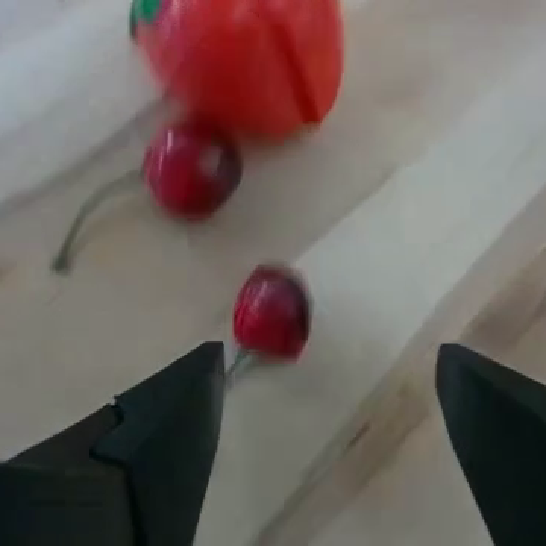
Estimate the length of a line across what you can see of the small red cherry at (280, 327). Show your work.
Physical size ≈ 1.9 cm
Opposite edges: (233, 323), (308, 330)
Apparent size = √((308 - 233)² + (330 - 323)²) = 75 px
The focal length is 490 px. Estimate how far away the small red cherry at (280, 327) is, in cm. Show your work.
Depth = focal length · physical size / apparent size = 490 · 1.9 / 75 = 12.4 cm
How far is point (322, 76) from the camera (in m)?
0.109
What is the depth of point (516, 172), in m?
0.143
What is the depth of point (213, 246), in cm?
12.6
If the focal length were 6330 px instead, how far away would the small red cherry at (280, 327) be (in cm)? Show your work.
Depth = focal length · physical size / apparent size = 6330 · 1.9 / 75 = 160.4 cm
